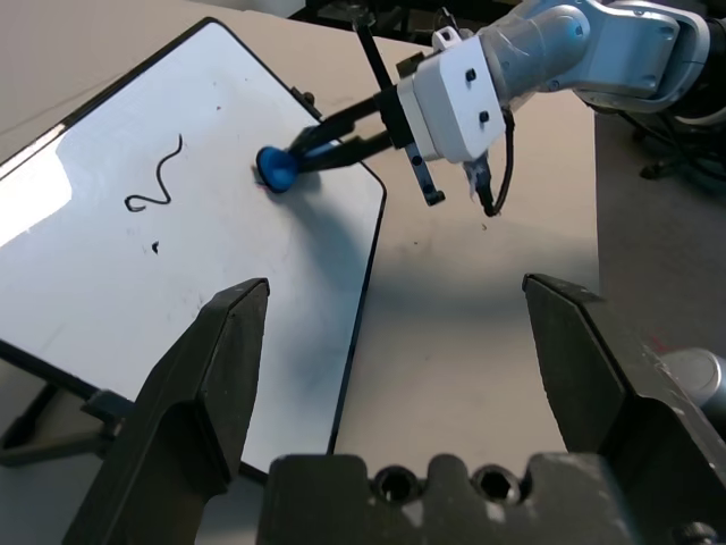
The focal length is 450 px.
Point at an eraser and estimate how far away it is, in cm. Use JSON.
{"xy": [273, 167], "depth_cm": 13.6}
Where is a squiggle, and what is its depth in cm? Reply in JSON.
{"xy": [158, 175], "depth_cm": 10.7}
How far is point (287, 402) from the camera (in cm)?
10.7
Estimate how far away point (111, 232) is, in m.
0.09
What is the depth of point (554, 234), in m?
0.18
